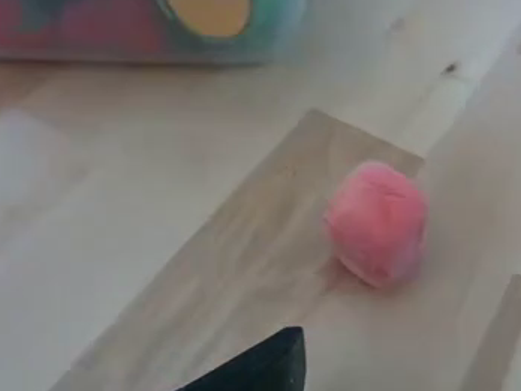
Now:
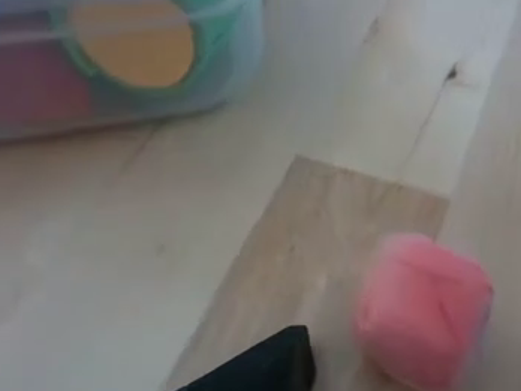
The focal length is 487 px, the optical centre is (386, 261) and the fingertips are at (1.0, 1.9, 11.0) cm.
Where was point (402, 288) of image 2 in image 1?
[361, 196]
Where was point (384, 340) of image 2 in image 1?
[341, 231]
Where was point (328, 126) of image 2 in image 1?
[342, 91]
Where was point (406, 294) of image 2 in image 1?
[363, 200]
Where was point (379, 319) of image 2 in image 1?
[340, 215]
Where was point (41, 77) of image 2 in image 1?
[132, 15]
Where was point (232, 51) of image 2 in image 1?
[278, 19]
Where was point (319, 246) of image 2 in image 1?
[315, 175]
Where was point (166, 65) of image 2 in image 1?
[227, 17]
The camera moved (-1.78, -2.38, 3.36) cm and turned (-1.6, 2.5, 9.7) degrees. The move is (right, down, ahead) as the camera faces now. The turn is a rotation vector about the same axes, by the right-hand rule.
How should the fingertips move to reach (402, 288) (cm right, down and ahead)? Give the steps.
In image 1: (361, 196)
Lens distortion: small
With the camera's turn undone = (361, 196) rotated by (1.6, -2.5, -9.7) degrees = (328, 189)
Disparity in y = 189 − 288 = -99 px
Pixels from centre = 189 − 261 = -72 px
Depth = (focal length × move down − pixels from centre × move ahead) / disparity = (487 × (-2.38) − (-72) × 3.36) / (-99) = (-1159.06 − (-241.92)) / (-99) = -917.14 / (-99) = 9.3 cm
Right of the camera = (x − centre x) × depth / focal length = (402 − 386) × 9.3 / 487 = 0.3 cm
Down from the camera = (y − centre y) × depth / focal length = (288 − 261) × 9.3 / 487 = 0.5 cm
From the fingertips = (right, down, depth) − fingertips = (0.3, 0.5, 9.3) − (1.0, 1.9, 11.0) = (-0.7, -1.4, -1.7) cm
Between the fingers? no
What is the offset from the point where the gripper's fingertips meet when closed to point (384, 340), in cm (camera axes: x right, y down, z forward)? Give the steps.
In image 1: (341, 231)
Lens distortion: small
With the camera's turn undone = (341, 231) rotated by (1.6, -2.5, -9.7) degrees = (314, 227)
Disparity in y = 227 − 340 = -113 px
Pixels from centre = 227 − 261 = -34 px
Depth = (focal length × move down − pixels from centre × move ahead) / disparity = (487 × (-2.38) − (-34) × 3.36) / (-113) = (-1159.06 − (-114.24)) / (-113) = -1044.82 / (-113) = 9.2 cm
Right of the camera = (x − centre x) × depth / focal length = (384 − 386) × 9.2 / 487 = 0.0 cm
Down from the camera = (y − centre y) × depth / focal length = (340 − 261) × 9.2 / 487 = 1.5 cm
From the fingertips = (right, down, depth) − fingertips = (0.0, 1.5, 9.2) − (1.0, 1.9, 11.0) = (-1.0, -0.4, -1.8) cm
Between the fingers? yes
